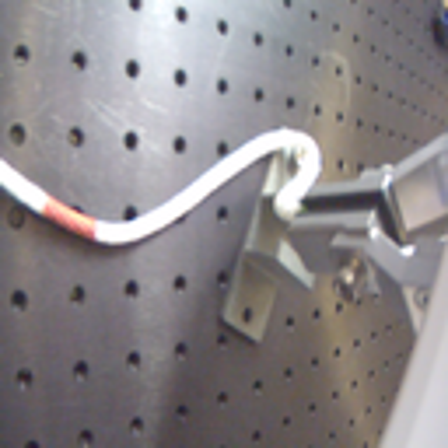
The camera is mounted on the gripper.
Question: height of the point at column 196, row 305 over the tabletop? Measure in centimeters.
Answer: Relative to the tabletop, the height of the point at column 196, row 305 is 0.0 centimetres.

